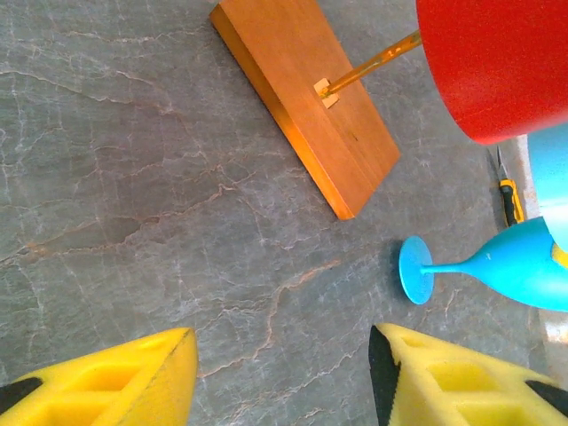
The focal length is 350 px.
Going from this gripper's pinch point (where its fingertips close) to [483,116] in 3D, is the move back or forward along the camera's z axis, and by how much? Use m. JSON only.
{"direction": "forward", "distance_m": 0.028}

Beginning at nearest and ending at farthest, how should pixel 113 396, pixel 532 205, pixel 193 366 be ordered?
pixel 113 396, pixel 193 366, pixel 532 205

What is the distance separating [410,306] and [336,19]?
338mm

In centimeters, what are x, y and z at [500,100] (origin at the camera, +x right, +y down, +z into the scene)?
(7.4, -3.8, 11.6)

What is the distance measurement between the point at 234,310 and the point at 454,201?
0.389 m

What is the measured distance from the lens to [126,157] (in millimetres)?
224

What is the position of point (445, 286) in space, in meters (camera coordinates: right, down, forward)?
(0.211, 0.092, 0.443)

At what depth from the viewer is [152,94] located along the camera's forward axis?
0.243 metres

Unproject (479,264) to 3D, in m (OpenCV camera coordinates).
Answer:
(0.182, 0.046, 0.315)

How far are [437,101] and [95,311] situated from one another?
0.528m

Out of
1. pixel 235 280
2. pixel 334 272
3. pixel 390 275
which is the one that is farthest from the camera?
pixel 390 275

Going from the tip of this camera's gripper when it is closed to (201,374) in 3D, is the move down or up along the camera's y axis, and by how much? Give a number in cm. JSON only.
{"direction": "down", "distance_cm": 7.1}

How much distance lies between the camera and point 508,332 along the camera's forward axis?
0.538 meters

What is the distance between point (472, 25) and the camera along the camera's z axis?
10.9 cm

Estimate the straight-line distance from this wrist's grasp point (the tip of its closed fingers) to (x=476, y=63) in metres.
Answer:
0.106

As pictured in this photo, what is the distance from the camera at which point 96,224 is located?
0.207m

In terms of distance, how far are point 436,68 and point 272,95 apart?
0.620ft

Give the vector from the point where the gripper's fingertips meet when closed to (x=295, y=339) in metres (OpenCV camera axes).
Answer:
(0.011, 0.067, 0.188)

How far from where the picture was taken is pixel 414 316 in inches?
15.31

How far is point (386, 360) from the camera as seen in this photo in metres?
0.078

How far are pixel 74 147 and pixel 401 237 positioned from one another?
1.094 ft

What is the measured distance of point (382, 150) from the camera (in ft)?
1.216

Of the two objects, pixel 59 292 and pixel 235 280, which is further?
pixel 235 280

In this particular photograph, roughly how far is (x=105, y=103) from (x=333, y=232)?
215 mm

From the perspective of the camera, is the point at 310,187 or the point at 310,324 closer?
the point at 310,324

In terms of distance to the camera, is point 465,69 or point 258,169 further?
point 258,169

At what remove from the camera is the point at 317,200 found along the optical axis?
12.85 inches
